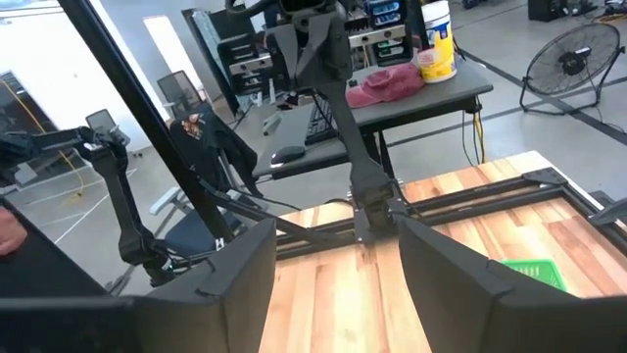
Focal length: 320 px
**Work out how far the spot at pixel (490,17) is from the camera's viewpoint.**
I'd estimate 527.9 centimeters.

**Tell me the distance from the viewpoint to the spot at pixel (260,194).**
Around 200.2 centimeters.

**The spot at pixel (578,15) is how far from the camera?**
402.6 centimeters or so.

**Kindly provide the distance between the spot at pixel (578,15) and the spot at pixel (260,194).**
The distance is about 479.3 centimeters.

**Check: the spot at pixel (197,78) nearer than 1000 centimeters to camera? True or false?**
true

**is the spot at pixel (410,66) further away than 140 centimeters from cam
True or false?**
false

